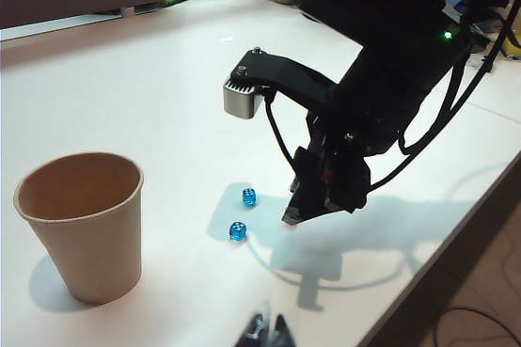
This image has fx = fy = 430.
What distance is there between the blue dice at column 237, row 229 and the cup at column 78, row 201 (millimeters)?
127 mm

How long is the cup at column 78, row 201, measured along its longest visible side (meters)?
0.104 m

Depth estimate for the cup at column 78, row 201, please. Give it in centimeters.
31.6 cm

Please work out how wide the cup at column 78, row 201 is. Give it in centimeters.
6.8 cm

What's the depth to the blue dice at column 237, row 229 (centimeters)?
37.7 cm

